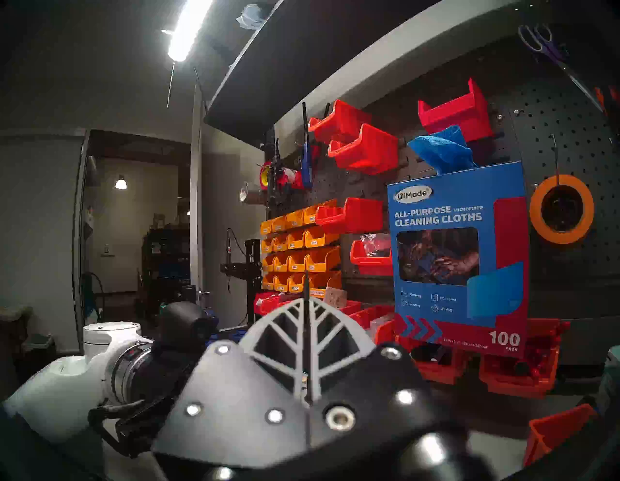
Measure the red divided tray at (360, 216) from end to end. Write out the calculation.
Physical size ≈ 17.4 cm
Endpoints: (315, 216), (382, 214)
Size in pixels = √((382 - 315)² + (216 - 214)²) = 67 px
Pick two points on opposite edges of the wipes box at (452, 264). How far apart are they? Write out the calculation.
Physical size ≈ 17.4 cm
Endpoints: (393, 268), (528, 259)
Size in pixels = √((528 - 393)² + (268 - 259)²) = 135 px
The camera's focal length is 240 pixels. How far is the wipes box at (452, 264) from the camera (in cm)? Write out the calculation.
Depth = focal length × physical size / size in pixels = 240 × 17.4 / 135 = 30.9 cm
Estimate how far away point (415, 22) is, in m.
0.619
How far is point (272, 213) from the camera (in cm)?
107.4
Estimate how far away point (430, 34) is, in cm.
58.7
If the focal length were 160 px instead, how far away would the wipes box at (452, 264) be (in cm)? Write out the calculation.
Depth = focal length × physical size / size in pixels = 160 × 17.4 / 135 = 20.6 cm
